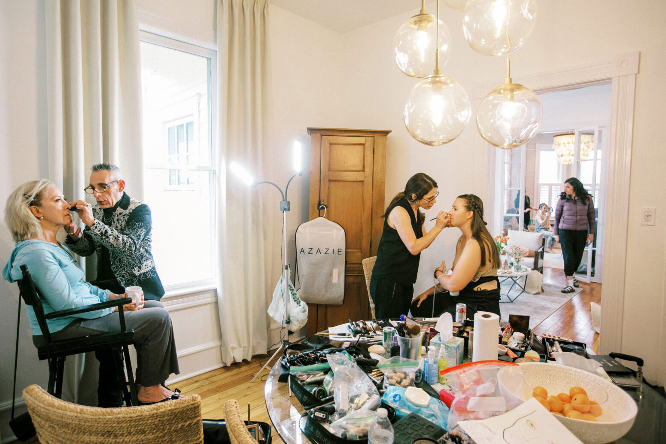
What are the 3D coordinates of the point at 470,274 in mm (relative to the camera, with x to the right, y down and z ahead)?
(833, 315, 2214)

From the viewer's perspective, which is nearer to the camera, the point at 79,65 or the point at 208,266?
the point at 79,65

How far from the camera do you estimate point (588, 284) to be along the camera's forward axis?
5142mm

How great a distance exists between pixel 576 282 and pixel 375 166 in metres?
3.75

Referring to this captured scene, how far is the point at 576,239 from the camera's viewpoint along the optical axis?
4863mm

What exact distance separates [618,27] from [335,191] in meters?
2.21

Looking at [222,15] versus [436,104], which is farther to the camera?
[222,15]

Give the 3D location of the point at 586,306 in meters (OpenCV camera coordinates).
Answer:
(2.87, 0.96, 4.16)

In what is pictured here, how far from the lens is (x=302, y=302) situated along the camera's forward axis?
3.01 m

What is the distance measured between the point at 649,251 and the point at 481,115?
1701 mm

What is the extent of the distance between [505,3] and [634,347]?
228cm

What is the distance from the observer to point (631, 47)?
7.24ft

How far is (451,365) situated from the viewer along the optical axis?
1.49 metres

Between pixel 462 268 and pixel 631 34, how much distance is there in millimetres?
1739

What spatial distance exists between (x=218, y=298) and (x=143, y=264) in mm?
911

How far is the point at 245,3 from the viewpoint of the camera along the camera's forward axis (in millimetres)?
2917

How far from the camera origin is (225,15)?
2.80 metres

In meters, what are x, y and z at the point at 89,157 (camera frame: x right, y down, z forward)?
(-1.51, -0.40, 2.24)

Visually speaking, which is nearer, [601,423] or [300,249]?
[601,423]

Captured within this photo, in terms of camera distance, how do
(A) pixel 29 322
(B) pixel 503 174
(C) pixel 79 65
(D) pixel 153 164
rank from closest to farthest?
(A) pixel 29 322, (C) pixel 79 65, (D) pixel 153 164, (B) pixel 503 174

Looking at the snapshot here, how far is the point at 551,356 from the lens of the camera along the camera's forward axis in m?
1.56

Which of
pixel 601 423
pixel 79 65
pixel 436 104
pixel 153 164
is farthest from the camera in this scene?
pixel 153 164

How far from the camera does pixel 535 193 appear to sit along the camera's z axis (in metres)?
6.71
